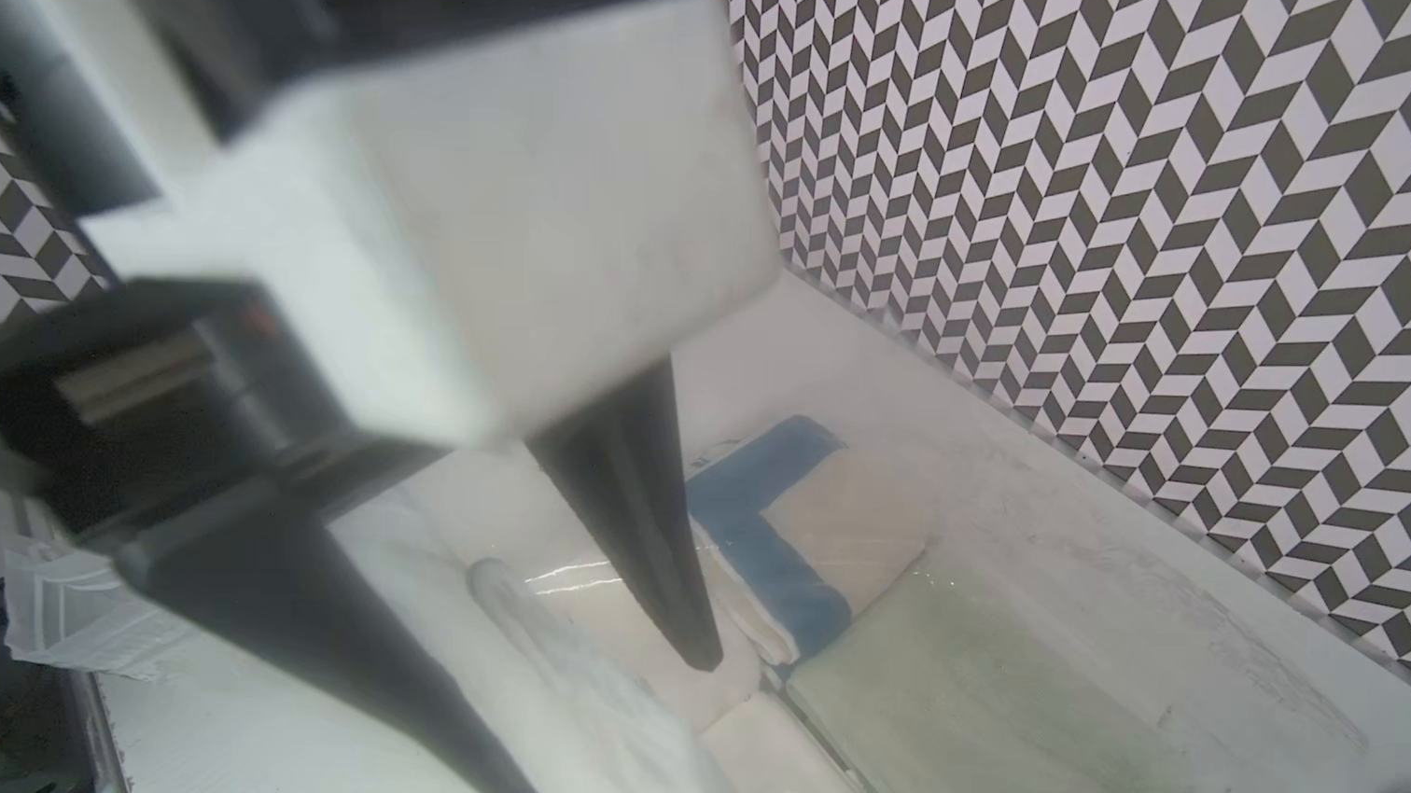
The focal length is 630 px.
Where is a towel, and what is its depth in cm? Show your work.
Position in the image: (812, 524)
Opposite edges: (737, 444), (865, 607)
Span in pixels = sqrt((865 - 737)^2 + (607 - 444)^2) = 207 px
True span ≈ 17.4 cm
Depth = focal length * true span / span in pixels = 630 * 17.4 / 207 = 53.0 cm
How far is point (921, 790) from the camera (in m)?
0.39
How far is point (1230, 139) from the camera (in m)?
0.40
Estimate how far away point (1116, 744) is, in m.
0.42
